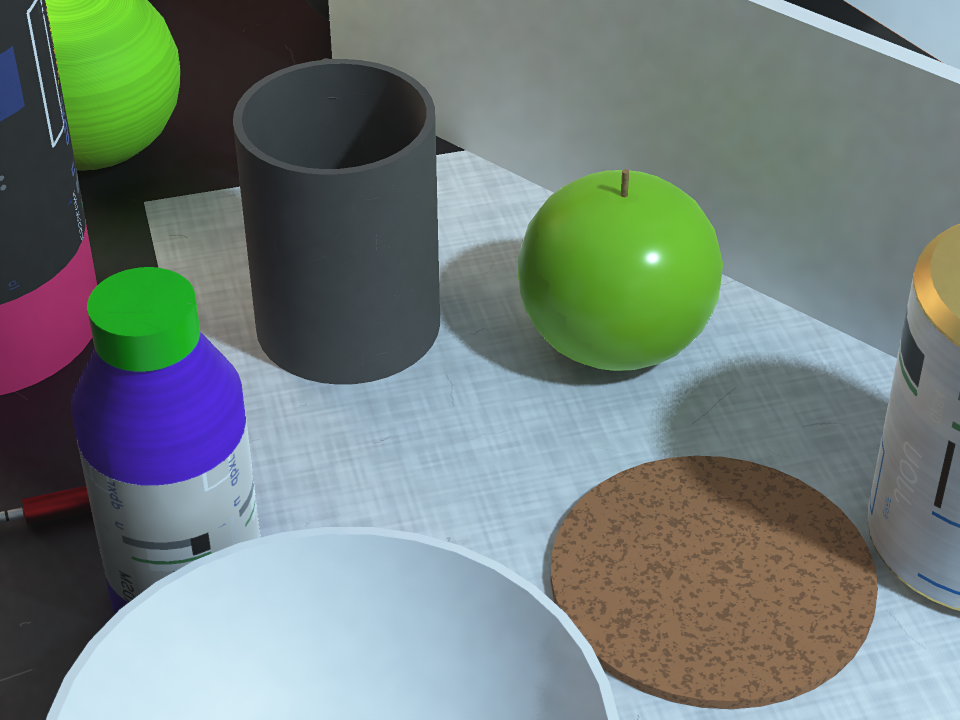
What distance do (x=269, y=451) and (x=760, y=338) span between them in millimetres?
186

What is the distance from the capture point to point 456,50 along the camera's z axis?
750mm

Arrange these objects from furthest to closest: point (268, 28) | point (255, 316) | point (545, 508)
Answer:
point (268, 28), point (255, 316), point (545, 508)

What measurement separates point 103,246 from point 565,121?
0.614ft

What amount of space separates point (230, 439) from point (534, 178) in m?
0.256

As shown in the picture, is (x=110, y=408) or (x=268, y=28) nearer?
(x=110, y=408)

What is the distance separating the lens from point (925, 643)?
1.912ft

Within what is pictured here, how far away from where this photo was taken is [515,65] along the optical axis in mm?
732

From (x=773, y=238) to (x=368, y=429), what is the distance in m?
0.166

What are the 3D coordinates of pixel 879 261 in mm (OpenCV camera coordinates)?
(141, -35, 662)

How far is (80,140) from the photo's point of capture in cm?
73.1

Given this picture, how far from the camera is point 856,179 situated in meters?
0.649

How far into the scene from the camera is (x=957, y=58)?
82.4 centimetres

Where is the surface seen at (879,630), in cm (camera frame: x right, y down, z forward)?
(12.5, 8.5, 58.7)

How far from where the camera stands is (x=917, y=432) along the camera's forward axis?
1.837ft

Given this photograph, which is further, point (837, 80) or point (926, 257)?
point (837, 80)

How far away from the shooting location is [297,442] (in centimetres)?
65.0
